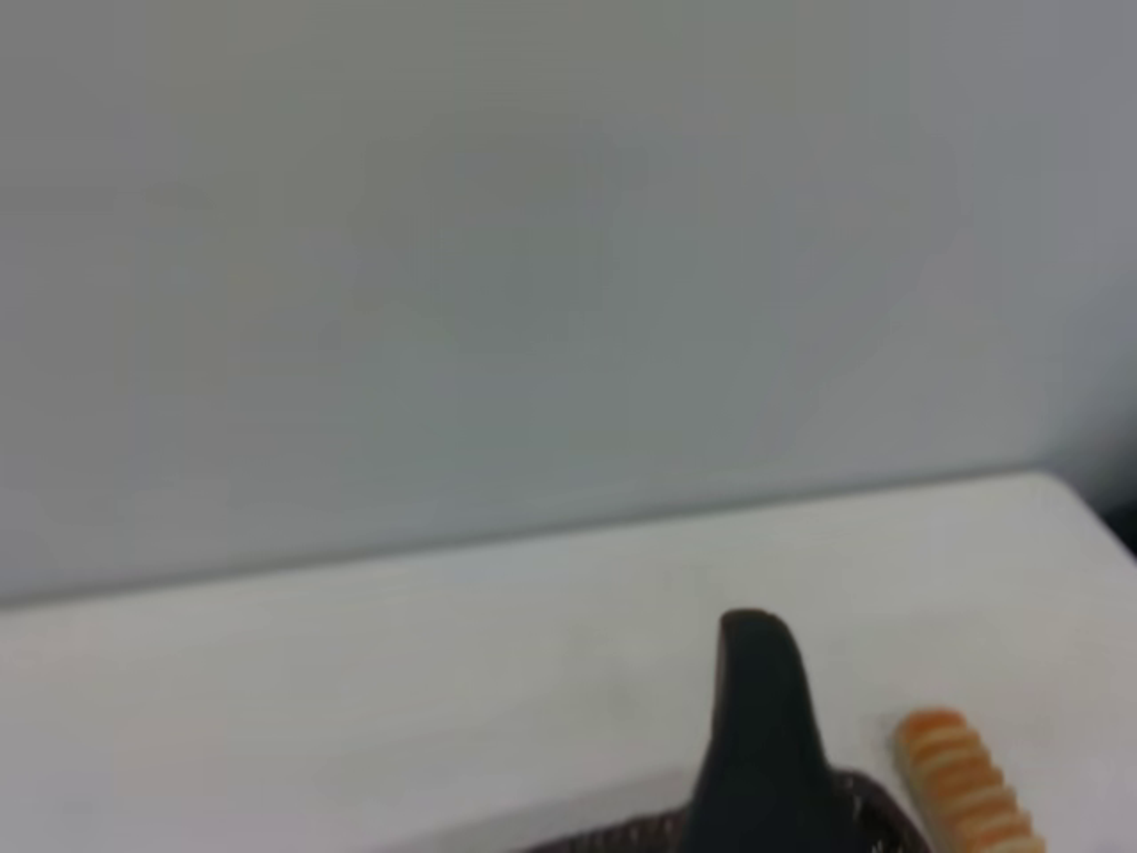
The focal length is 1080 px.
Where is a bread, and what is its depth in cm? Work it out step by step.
Pixel: (965, 800)
Edge pixels: (922, 812), (999, 771)
Apparent size = √((999 - 922)² + (812 - 771)²) = 87 px
Physical size ≈ 5.2 cm
Depth = focal length × physical size / apparent size = 1080 × 5.2 / 87 = 64.6 cm
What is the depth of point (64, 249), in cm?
49.9
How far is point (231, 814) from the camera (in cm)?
61.9
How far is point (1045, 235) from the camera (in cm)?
71.7
